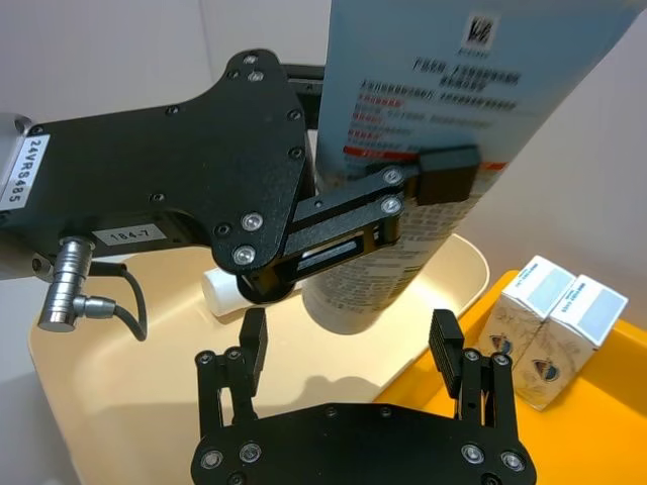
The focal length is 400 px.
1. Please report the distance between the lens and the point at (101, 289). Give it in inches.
I'd estimate 14.4 in.
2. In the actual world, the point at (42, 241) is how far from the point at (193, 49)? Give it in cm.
The distance is about 60.6 cm.
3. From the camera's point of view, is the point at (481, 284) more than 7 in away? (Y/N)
Y
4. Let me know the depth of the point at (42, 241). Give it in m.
About 0.117 m.
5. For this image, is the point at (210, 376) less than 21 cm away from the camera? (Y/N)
Y
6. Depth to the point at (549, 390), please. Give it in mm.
Roughly 311 mm.
